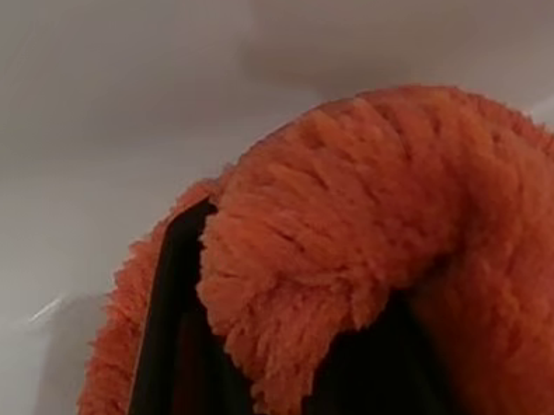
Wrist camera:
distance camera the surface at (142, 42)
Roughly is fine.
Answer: roughly 6 inches
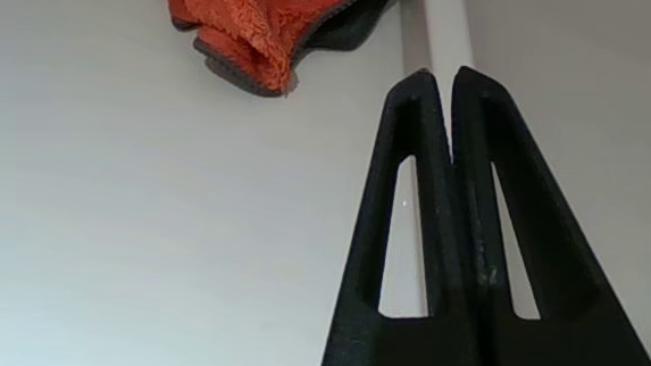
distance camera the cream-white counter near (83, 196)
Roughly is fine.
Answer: roughly 12 inches
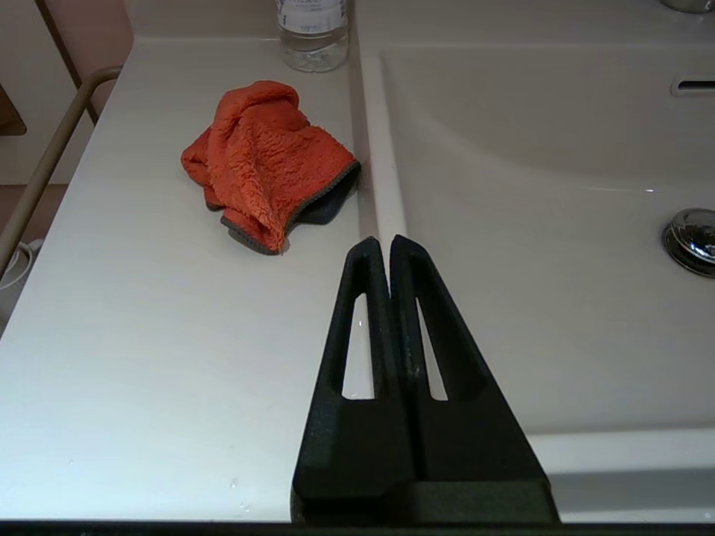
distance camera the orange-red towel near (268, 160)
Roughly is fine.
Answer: roughly 13 inches
